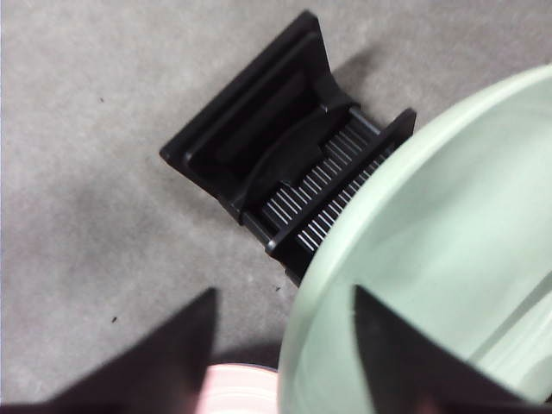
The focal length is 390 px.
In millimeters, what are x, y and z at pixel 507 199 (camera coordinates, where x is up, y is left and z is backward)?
(2, -89, -155)

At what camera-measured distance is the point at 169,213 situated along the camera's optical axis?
29.3 centimetres

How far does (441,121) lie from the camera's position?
0.330 ft

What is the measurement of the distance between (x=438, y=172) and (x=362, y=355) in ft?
0.21

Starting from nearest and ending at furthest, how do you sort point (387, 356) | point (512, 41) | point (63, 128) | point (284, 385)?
point (387, 356)
point (284, 385)
point (512, 41)
point (63, 128)

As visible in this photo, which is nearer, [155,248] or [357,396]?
[357,396]

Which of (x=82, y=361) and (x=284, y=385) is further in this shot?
(x=82, y=361)

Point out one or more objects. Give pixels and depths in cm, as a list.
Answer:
- green plate [431,234]: 15.0 cm
- rack [251,147]: 24.3 cm

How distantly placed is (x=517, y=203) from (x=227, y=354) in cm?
19.5

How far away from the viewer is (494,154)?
136 mm

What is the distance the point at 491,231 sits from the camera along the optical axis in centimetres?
16.0

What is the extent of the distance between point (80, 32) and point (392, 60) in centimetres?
27.3

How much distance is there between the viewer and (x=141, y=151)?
1.014ft

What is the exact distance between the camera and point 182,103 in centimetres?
31.1

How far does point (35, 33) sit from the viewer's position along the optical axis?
0.36 m

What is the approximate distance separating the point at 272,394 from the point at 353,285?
0.14 m

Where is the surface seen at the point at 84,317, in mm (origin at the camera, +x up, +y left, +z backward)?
(-83, 146, -288)

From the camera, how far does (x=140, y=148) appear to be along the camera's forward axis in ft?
1.02
